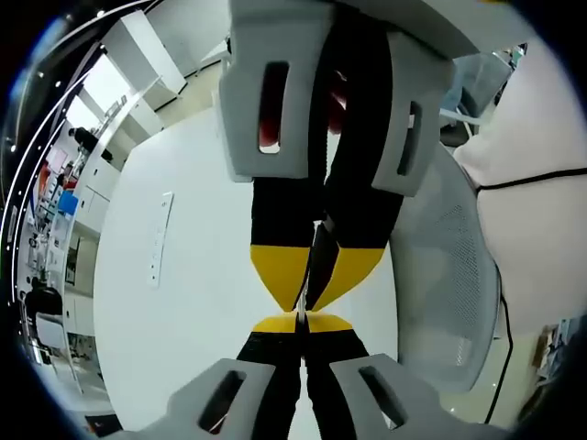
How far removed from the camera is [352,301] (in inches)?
12.57

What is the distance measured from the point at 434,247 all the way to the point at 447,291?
80mm

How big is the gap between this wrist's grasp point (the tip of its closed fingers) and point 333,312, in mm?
235

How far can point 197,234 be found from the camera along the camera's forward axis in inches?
17.40

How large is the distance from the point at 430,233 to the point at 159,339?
680 millimetres

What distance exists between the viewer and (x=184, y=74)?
3090 millimetres

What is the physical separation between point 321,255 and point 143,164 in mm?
978

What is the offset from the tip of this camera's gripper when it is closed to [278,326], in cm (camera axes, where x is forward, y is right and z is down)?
(-3.8, -0.8, 0.3)

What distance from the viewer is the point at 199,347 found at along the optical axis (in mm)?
329

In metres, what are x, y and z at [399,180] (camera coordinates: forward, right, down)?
(0.063, 0.037, -0.015)

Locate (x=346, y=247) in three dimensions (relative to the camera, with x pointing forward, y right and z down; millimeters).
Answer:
(74, 19, 11)

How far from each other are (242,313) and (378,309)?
0.858ft

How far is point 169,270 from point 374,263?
521 mm

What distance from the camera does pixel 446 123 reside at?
605mm

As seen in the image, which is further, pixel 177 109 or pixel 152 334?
pixel 177 109

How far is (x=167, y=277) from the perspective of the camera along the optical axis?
41.3cm

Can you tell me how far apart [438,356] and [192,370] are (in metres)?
0.52

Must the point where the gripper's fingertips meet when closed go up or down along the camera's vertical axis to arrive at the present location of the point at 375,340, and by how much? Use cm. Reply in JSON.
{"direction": "down", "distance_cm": 16.6}

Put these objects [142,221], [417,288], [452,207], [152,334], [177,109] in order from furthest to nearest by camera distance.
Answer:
1. [177,109]
2. [142,221]
3. [152,334]
4. [417,288]
5. [452,207]

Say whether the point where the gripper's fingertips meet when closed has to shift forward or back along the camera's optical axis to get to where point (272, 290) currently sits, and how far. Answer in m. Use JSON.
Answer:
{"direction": "back", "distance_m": 0.042}

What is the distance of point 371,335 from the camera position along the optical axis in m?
0.29

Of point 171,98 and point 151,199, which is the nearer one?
point 151,199

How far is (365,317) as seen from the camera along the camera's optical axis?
30.3 centimetres

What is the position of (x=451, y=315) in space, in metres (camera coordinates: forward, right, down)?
(0.209, 0.244, 0.153)

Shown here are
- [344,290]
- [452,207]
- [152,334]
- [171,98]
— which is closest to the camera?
[344,290]

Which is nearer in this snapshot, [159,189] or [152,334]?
[152,334]

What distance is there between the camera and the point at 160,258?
44.0cm
